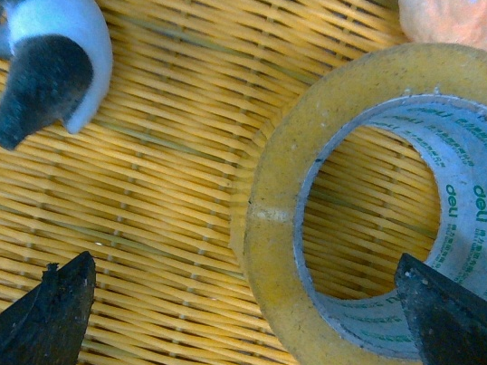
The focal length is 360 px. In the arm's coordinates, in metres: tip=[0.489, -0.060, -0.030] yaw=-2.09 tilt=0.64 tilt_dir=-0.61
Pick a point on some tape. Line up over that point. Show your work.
Tape: at (281, 250)
Spot straight below the gripper: (243, 265)
Error right in the picture ≈ 0.011 m
Error up in the picture ≈ 0.004 m
Picture right, in the arm's axes = (cos(yaw), sin(yaw)) = (cos(-2.09), sin(-2.09)) = (-0.496, -0.868)
Picture up, in the arm's axes = (-sin(yaw), cos(yaw)) = (0.868, -0.496)
Move = error right × picture right + error up × picture up = 0.011 × (-0.496, -0.868) + 0.004 × (0.868, -0.496) = (-0.002, -0.012) m
New position = tip + move = (0.489, -0.060) + (-0.002, -0.012) = (0.487, -0.072) m
Length of the move = √((-0.002)² + (-0.012)²) = 0.012 m
Lined up before the move (within 0.02 m)? 0.012 < 0.02, so yes
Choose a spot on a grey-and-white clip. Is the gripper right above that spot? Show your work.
Grey-and-white clip: at (47, 59)
Spot straight below the gripper: (243, 265)
Error right in the picture ≈ -0.060 m
Error up in the picture ≈ 0.060 m
Picture right, in the arm's axes = (cos(yaw), sin(yaw)) = (cos(-2.09), sin(-2.09)) = (-0.496, -0.868)
Picture up, in the arm's axes = (-sin(yaw), cos(yaw)) = (0.868, -0.496)
Move = error right × picture right + error up × picture up = -0.060 × (-0.496, -0.868) + 0.060 × (0.868, -0.496) = (0.082, 0.022) m
New position = tip + move = (0.489, -0.060) + (0.082, 0.022) = (0.571, -0.038) m
Length of the move = √(0.082² + 0.022²) = 0.085 m
Lined up (within 0.02 m)? 0.085 ≥ 0.02, so no
